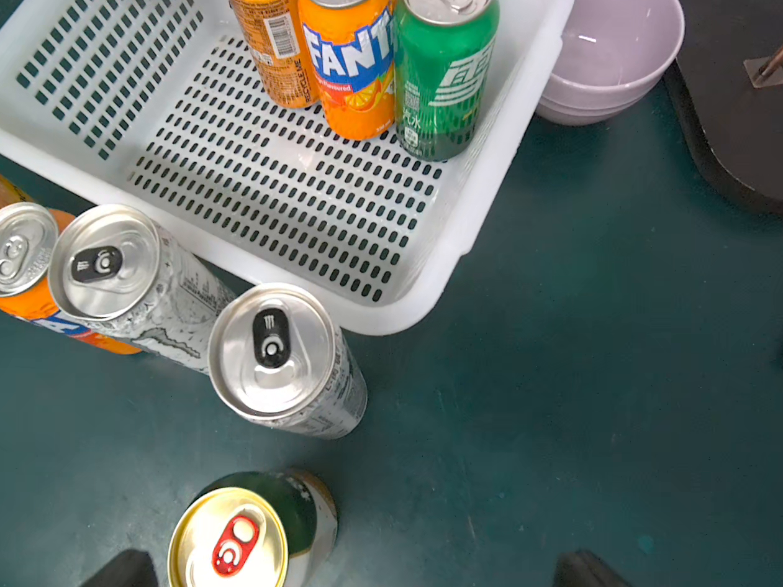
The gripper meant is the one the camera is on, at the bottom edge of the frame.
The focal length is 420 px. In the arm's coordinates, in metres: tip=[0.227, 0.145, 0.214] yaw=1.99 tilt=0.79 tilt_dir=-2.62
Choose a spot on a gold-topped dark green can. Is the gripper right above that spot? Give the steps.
Gold-topped dark green can: at (246, 549)
Where the gripper would land: (374, 521)
Gap right in the picture ≈ -0.053 m
Gap up in the picture ≈ -0.005 m
Picture right, in the arm's axes = (cos(yaw), sin(yaw)) = (cos(1.99), sin(1.99)) = (-0.407, 0.913)
Picture up, in the arm's axes = (-sin(yaw), cos(yaw)) = (-0.913, -0.407)
Move = gap right · picture right + gap up · picture up = -0.053 · (-0.407, 0.913) + (-0.005) · (-0.913, -0.407) = (0.026, -0.046) m
New position = tip + move = (0.227, 0.145) + (0.026, -0.046) = (0.253, 0.099) m
Length of the move = √(0.026² + (-0.046)²) = 0.053 m
Lined up (within 0.02 m)? 0.053 ≥ 0.02, so no
